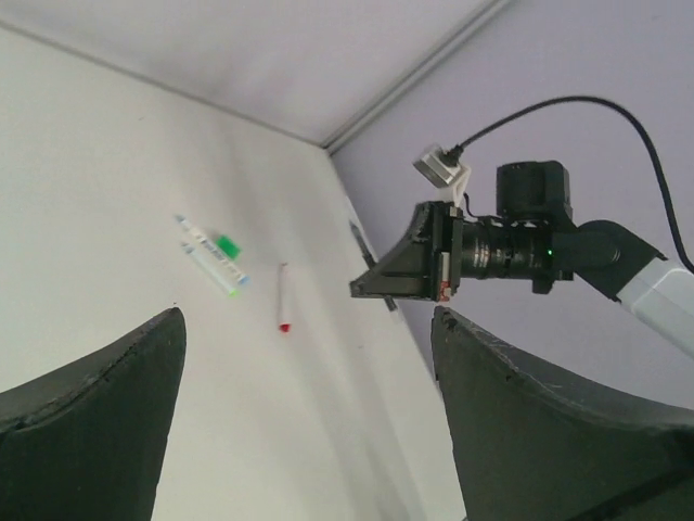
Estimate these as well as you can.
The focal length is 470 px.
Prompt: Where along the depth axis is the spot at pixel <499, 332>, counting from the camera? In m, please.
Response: 0.823 m

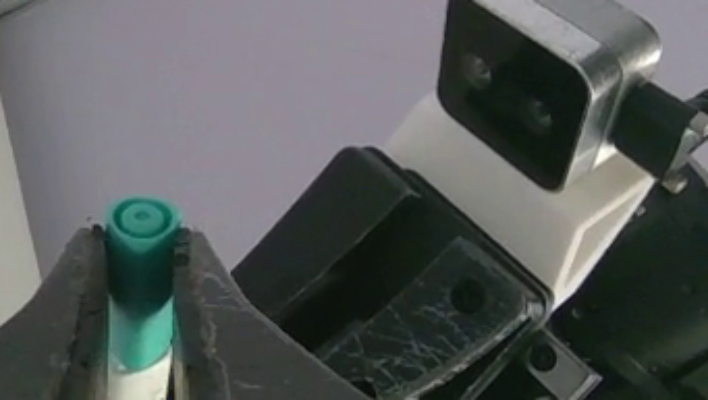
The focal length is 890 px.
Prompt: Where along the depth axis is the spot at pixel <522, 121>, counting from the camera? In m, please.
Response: 0.217 m

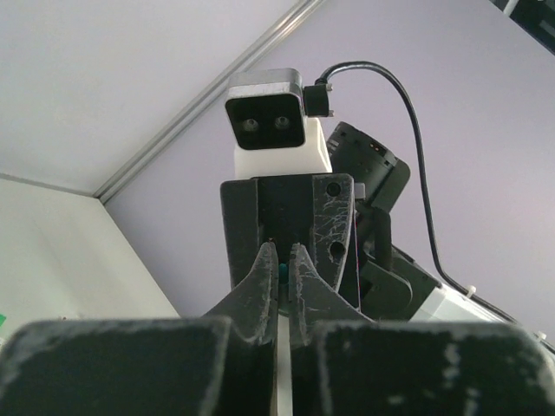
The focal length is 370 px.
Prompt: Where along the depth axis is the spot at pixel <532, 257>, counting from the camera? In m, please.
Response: 0.691 m

